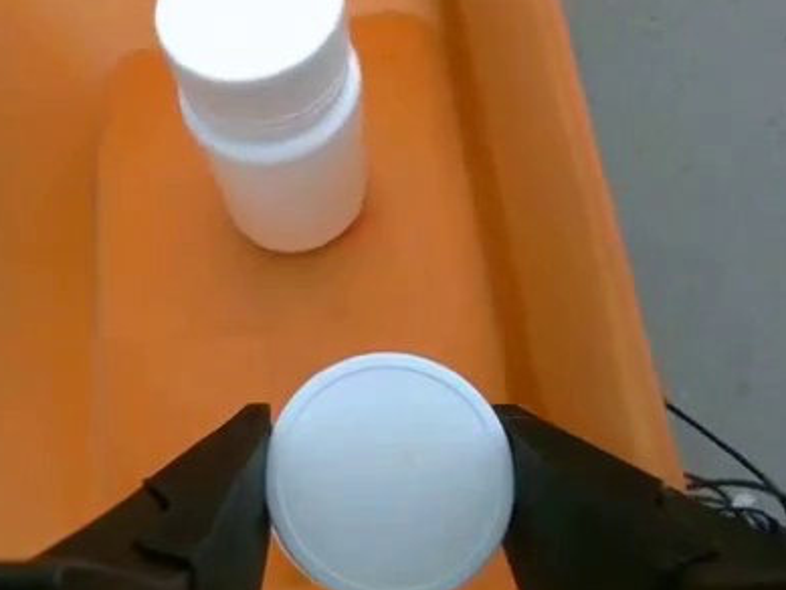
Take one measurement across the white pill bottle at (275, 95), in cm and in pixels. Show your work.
True size ≈ 3.8 cm
Endpoints: (183, 114), (361, 79)
Size in the image = √((361 − 183)² + (114 − 79)²) = 181 px
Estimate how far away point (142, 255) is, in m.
0.189
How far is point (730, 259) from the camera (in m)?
0.989
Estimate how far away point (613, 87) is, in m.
1.083
